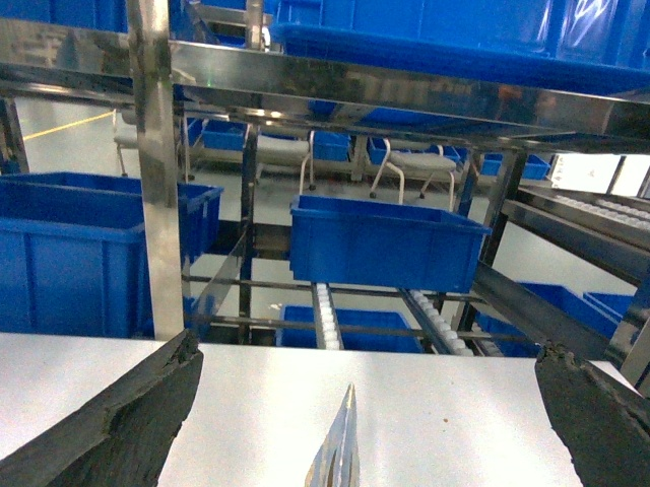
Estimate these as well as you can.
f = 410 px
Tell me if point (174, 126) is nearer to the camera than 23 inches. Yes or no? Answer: yes
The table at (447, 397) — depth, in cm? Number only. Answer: 48.9
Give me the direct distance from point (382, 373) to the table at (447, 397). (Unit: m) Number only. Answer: 0.082
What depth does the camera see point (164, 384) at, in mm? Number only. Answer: 80
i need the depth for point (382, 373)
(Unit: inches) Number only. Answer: 20.2
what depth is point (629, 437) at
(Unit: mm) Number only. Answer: 72
